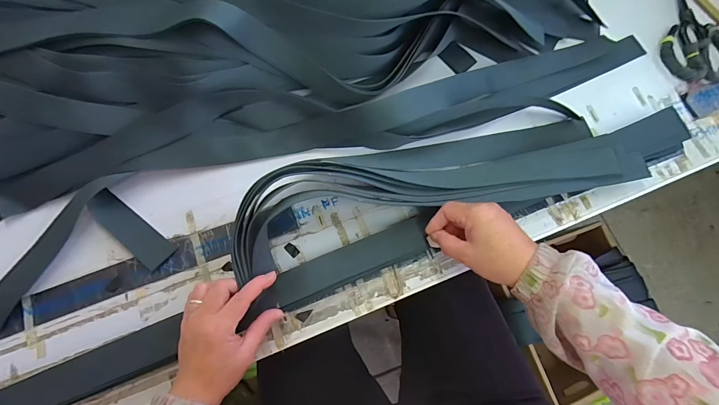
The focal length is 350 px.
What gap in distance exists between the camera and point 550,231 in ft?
1.53

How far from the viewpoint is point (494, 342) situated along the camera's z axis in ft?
1.59

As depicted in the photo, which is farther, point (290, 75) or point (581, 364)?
point (290, 75)

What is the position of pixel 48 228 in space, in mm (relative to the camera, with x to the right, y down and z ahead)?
(-381, 32, 429)

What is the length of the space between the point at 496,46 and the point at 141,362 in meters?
0.64

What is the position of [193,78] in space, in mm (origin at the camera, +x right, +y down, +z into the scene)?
(-211, -157, 446)

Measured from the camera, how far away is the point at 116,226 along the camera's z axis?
439 millimetres

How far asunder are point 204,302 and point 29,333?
23.6 cm

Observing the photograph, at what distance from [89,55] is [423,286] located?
0.49 meters

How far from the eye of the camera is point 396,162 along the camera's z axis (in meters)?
0.48

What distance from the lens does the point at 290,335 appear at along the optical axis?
1.388 ft

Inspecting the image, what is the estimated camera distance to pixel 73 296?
421 millimetres

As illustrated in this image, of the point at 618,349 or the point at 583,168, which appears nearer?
the point at 618,349

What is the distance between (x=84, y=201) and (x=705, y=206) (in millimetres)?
1770

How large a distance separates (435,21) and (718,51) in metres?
0.44

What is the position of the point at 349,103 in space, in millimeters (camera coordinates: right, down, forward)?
(-13, -139, 492)

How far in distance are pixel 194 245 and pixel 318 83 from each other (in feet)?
0.88

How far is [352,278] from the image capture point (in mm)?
439

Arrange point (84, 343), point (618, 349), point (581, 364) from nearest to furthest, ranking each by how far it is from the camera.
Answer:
1. point (618, 349)
2. point (581, 364)
3. point (84, 343)

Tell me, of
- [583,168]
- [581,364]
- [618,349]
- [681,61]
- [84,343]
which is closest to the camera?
[618,349]

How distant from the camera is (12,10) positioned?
424 millimetres

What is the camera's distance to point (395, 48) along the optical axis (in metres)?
0.49

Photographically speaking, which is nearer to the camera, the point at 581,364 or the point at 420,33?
the point at 581,364
